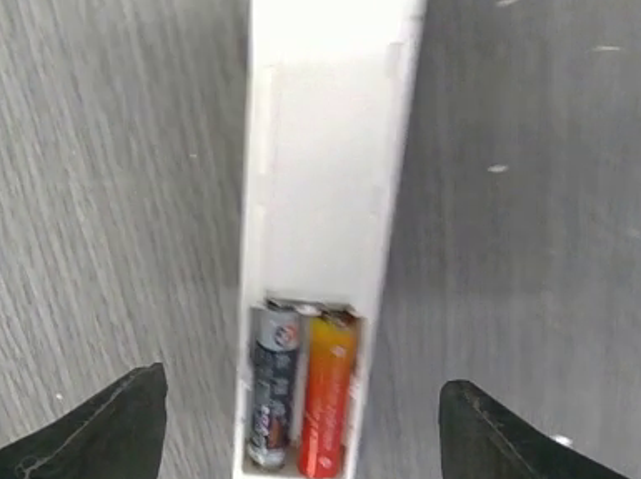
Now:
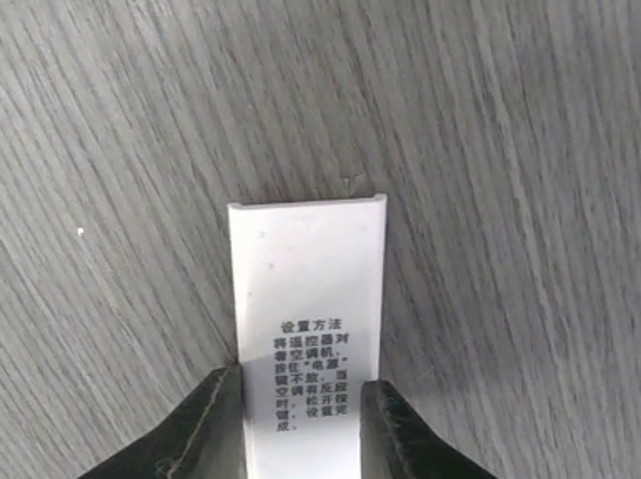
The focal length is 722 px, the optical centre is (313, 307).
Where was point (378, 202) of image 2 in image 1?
out of view
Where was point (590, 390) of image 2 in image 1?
out of view
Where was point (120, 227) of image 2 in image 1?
out of view
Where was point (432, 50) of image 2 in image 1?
out of view
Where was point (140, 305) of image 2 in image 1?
out of view
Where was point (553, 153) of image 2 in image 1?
out of view
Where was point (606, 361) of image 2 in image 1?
out of view
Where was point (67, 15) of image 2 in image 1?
out of view
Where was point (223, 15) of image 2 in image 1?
out of view
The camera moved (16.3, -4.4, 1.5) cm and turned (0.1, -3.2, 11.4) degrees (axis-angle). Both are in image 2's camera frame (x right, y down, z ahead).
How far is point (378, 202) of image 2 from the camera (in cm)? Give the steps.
In image 1: out of view, so can't triangulate
Depth ≈ 13.3 cm
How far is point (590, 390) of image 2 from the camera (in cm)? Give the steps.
In image 1: out of view, so can't triangulate
Depth ≈ 15.7 cm
